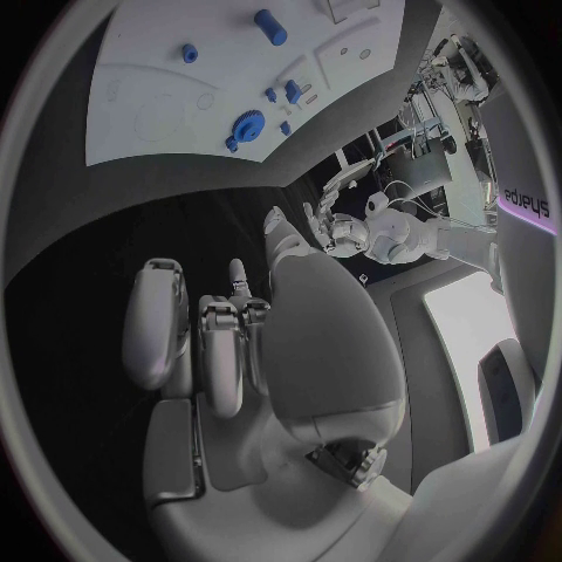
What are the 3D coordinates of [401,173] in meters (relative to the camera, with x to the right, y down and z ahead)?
(1.112, -0.771, 1.029)

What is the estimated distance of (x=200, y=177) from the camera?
295 mm

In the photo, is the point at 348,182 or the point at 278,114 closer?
the point at 278,114

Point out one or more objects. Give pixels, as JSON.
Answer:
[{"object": "board", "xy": [152, 70]}]

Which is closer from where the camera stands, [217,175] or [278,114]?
[278,114]

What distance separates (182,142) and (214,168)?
129 millimetres

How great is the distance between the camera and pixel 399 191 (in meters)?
1.077

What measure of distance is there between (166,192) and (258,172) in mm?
285

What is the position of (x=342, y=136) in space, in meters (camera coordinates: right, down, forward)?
(0.241, -0.428, 0.459)

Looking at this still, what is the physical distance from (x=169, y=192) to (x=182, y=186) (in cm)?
3.0

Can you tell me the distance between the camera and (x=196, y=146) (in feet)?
0.668

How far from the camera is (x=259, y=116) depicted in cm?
20.8

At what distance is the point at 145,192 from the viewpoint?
0.687 ft

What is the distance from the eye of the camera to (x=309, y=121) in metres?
0.307

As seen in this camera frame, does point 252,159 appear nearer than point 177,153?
No

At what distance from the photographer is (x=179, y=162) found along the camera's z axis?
0.213 m

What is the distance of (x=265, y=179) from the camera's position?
53.3 cm

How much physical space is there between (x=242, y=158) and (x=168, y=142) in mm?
198
